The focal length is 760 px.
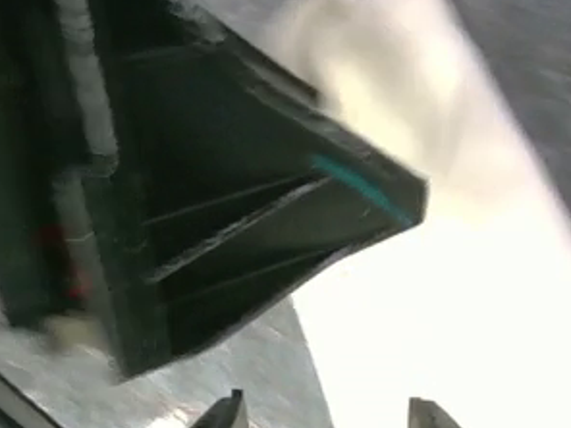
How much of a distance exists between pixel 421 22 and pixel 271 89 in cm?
8.5

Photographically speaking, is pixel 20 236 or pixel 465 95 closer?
pixel 20 236

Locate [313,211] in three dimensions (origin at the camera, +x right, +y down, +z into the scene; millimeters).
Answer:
(6, 0, 170)

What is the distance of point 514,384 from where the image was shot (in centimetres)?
21.6

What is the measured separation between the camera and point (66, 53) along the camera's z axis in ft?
0.400

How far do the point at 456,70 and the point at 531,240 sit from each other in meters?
0.052

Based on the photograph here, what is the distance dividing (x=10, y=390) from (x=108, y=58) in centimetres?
27.3

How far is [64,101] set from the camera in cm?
12.8

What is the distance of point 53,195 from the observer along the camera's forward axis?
136mm

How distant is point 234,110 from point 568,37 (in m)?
0.107

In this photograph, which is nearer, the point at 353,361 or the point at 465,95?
the point at 465,95

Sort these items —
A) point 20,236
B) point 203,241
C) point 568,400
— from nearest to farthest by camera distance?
point 20,236, point 203,241, point 568,400

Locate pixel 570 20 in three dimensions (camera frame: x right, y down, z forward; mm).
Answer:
(77, -52, 206)

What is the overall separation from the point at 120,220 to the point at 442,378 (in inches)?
5.23

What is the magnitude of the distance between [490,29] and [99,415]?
21.9cm

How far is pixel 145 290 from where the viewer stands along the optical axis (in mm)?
146

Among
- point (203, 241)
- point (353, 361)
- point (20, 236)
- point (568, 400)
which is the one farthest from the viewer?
point (353, 361)

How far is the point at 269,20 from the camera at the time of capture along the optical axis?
0.261 metres

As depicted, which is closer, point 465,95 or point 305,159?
point 305,159

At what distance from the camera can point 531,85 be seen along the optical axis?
0.696ft

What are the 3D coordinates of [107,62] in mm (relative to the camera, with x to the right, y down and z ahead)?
(-28, -23, 123)

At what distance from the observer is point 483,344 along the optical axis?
0.221 meters

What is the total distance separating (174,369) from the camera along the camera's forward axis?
29.3 centimetres
